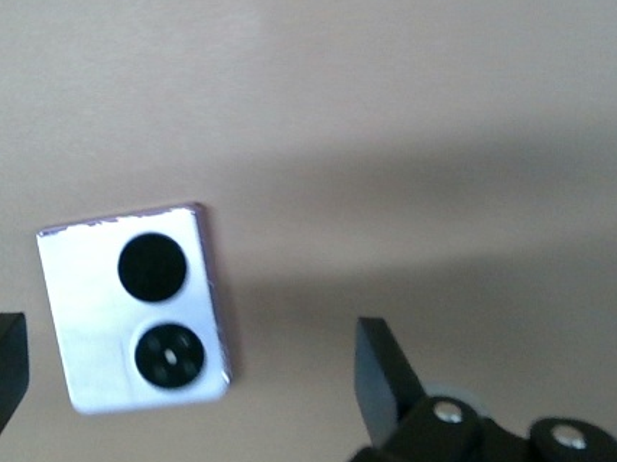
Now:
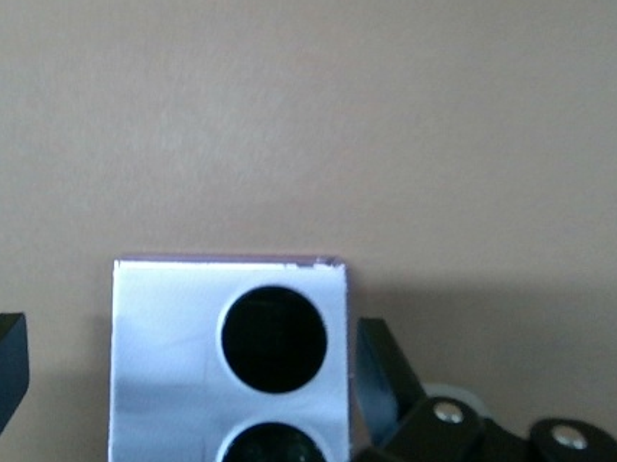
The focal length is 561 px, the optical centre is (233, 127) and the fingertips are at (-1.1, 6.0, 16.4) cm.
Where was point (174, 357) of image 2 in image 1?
[90, 291]
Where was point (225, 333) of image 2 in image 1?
[120, 268]
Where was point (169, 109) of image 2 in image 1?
[58, 114]
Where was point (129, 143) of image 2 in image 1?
[34, 144]
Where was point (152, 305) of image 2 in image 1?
[68, 259]
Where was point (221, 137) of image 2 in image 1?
[100, 129]
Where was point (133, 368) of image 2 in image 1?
[64, 304]
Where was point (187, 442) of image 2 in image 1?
[109, 344]
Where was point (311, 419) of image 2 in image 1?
[186, 316]
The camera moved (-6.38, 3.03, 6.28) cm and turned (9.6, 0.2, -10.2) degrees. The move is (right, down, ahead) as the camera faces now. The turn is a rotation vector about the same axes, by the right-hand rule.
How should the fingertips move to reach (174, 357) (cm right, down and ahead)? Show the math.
Match in image 1: (90, 291)
Lens distortion: small
Corrected for the turn = (90, 291) rotated by (-9.6, -0.2, 10.2) degrees = (42, 368)
Shift in x = 42 - 174 = -132 px
Pixels from centre = 42 - 233 = -191 px
Depth = (focal length * move right - pixels from centre * move ahead) / shift = (561 * (-6.38) - (-191) * 6.28) / (-132) = (-3579.18 - (-1199.48)) / (-132) = -2379.7 / (-132) = 18.0 cm
Right of the camera = (x - centre x) * depth / focal length = (174 - 233) * 18.0 / 561 = -1.9 cm
Down from the camera = (y - centre y) * depth / focal length = (357 - 127) * 18.0 / 561 = 7.4 cm
Offset = (right, down, depth) - fingertips = (-1.9, 7.4, 18.0) - (-1.1, 6.0, 16.4) = (-0.8, 1.4, 1.6) cm
Between the fingers? maybe
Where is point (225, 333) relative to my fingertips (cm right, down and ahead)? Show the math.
Match in image 1: (120, 268)
Lens distortion: small
Corrected for the turn = (120, 268) rotated by (-9.6, -0.2, 10.2) degrees = (78, 349)
Shift in x = 78 - 225 = -147 px
Pixels from centre = 78 - 233 = -155 px
Depth = (focal length * move right - pixels from centre * move ahead) / shift = (561 * (-6.38) - (-155) * 6.28) / (-147) = (-3579.18 - (-973.4)) / (-147) = -2605.78 / (-147) = 17.7 cm
Right of the camera = (x - centre x) * depth / focal length = (225 - 233) * 17.7 / 561 = -0.3 cm
Down from the camera = (y - centre y) * depth / focal length = (333 - 127) * 17.7 / 561 = 6.5 cm
Offset = (right, down, depth) - fingertips = (-0.3, 6.5, 17.7) - (-1.1, 6.0, 16.4) = (0.8, 0.5, 1.3) cm
Between the fingers? maybe
